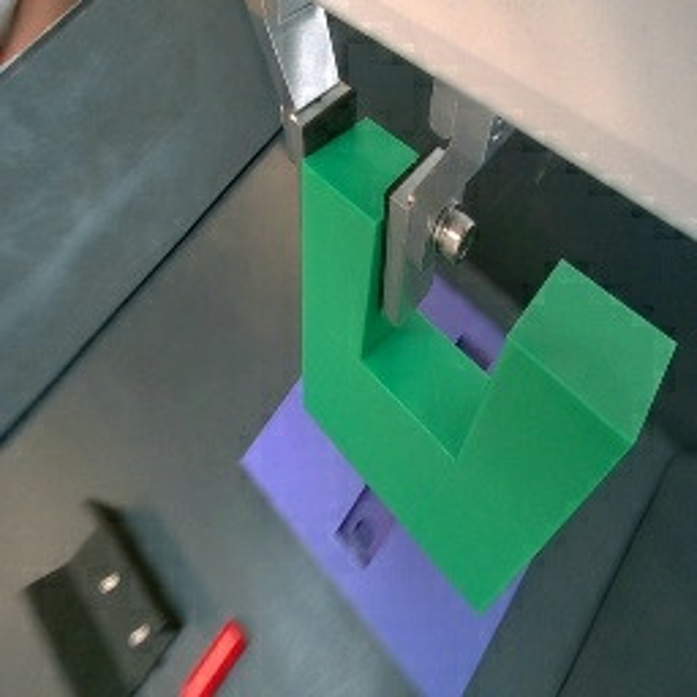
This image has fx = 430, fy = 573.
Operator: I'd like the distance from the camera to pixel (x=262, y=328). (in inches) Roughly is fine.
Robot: 19 inches
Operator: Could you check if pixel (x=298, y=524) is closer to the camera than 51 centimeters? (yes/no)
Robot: yes
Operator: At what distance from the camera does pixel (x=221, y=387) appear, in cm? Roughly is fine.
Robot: 47 centimeters
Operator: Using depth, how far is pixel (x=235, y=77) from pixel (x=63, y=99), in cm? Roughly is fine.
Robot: 20 centimeters
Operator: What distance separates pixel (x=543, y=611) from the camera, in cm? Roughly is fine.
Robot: 38 centimeters
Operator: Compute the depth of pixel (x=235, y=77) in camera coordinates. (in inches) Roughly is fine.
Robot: 22 inches
